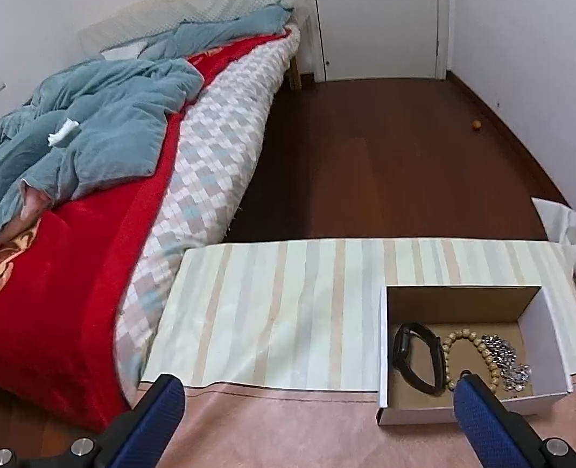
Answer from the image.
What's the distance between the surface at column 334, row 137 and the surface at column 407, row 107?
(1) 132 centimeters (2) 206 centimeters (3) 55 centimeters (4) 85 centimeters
3
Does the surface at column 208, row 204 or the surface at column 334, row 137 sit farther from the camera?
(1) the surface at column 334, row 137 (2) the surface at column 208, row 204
1
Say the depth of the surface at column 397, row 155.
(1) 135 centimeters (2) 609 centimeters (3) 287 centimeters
1
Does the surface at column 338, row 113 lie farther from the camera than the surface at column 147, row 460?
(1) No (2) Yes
2
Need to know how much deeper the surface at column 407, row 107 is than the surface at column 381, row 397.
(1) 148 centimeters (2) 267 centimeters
1
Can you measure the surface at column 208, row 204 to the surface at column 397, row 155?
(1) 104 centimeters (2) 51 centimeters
1
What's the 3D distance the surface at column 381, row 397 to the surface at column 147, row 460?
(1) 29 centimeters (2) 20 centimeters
2
